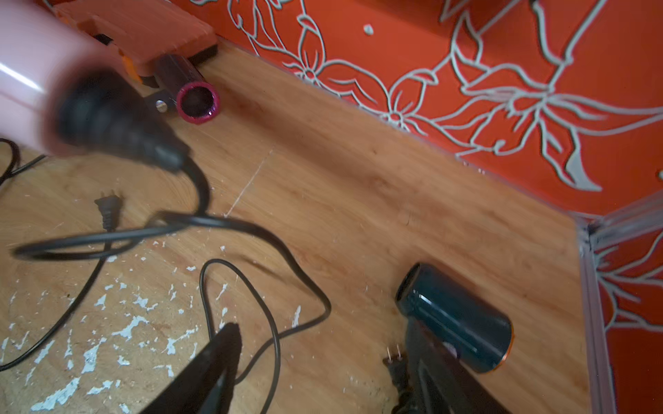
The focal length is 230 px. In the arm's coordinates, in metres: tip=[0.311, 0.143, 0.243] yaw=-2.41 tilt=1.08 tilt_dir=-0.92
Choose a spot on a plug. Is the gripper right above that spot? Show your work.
Plug: at (109, 204)
Spot straight below the gripper: (297, 361)
Offset right in the image: about -0.278 m
Offset up in the image: about 0.171 m
Image right, in the arm's axes = (cos(yaw), sin(yaw)) = (cos(-2.41), sin(-2.41)) = (-0.744, -0.668)
Image up, in the arm's axes = (-sin(yaw), cos(yaw)) = (0.668, -0.744)
Move = offset right * image right + offset up * image up = -0.278 * (-0.744, -0.668) + 0.171 * (0.668, -0.744) = (0.321, 0.058) m
Target = tip + move = (0.311, 0.143) + (0.321, 0.058) = (0.632, 0.201) m
Length of the move = sqrt(0.321^2 + 0.058^2) = 0.326 m
Lined up (within 0.02 m)? 0.326 >= 0.02, so no
